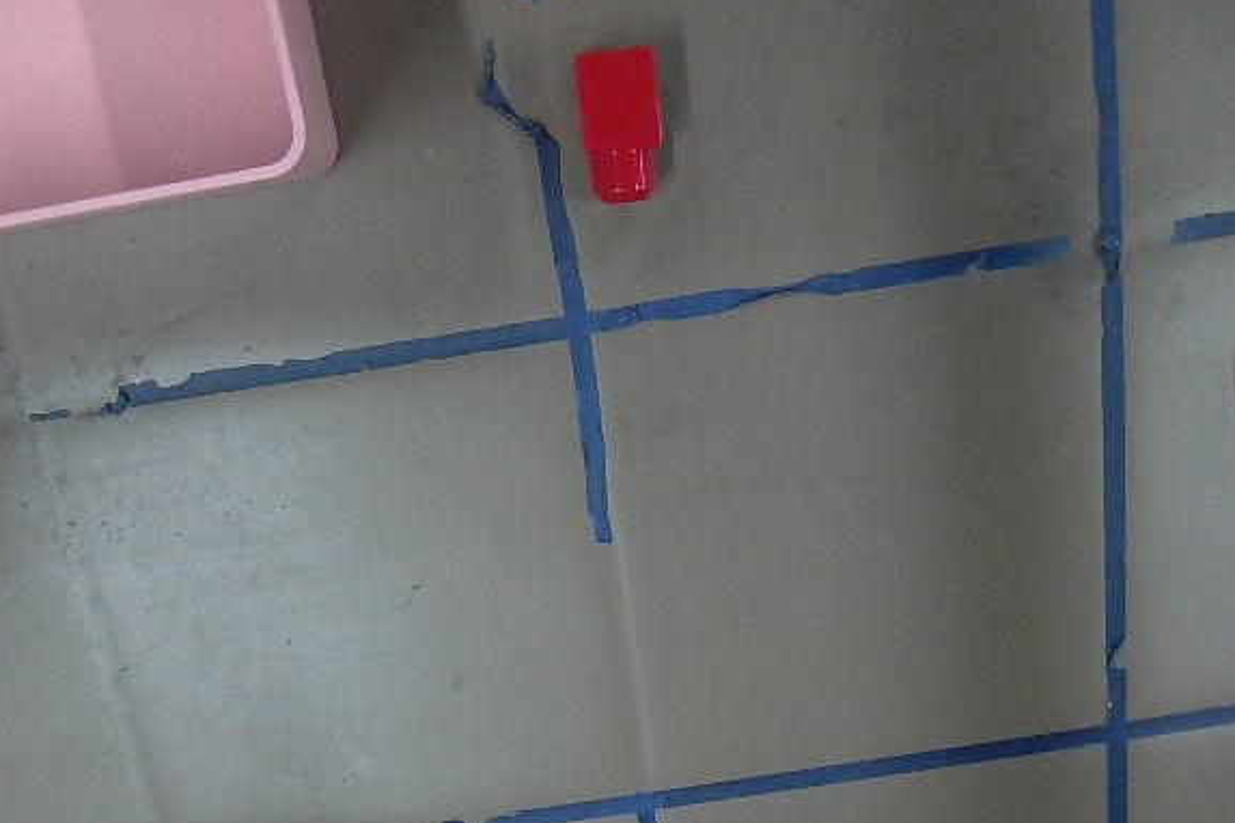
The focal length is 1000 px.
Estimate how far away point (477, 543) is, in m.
0.472
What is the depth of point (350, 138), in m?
0.428
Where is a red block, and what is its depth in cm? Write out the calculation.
Position in the image: (621, 121)
Opposite edges: (581, 129), (663, 121)
Size in the image = √((663 - 581)² + (129 - 121)²) = 82 px
Actual size ≈ 3.3 cm
Distance from the camera = focal length · actual size / size in the image = 1000 · 3.3 / 82 = 40.2 cm
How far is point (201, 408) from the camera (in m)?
0.455
